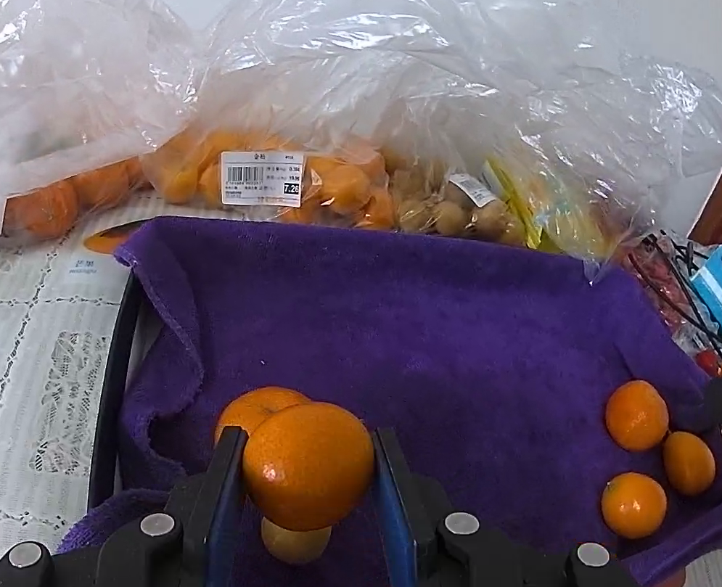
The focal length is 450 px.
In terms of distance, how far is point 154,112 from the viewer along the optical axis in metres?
0.161

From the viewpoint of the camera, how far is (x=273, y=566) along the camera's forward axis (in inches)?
5.22

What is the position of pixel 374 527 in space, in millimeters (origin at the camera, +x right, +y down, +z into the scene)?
(7, 89, 155)

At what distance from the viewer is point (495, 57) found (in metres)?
0.129

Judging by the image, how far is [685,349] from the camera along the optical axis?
1.050 feet

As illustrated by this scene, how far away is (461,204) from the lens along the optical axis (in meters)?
0.317

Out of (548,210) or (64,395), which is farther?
(548,210)

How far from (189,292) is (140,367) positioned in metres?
0.049

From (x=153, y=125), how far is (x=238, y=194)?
125 mm

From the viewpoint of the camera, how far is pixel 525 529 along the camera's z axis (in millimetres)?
168

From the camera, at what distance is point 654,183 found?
7.14 inches

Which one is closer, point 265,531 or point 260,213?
point 265,531

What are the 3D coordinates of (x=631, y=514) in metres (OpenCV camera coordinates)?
(0.129, 0.097, 0.161)

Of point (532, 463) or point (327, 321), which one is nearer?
point (532, 463)

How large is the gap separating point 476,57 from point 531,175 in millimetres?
172

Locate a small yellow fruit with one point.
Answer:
[293,544]

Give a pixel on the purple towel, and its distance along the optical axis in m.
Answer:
(424,330), 0.246 m

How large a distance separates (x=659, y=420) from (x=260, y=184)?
286 millimetres

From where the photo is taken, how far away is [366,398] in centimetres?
20.1
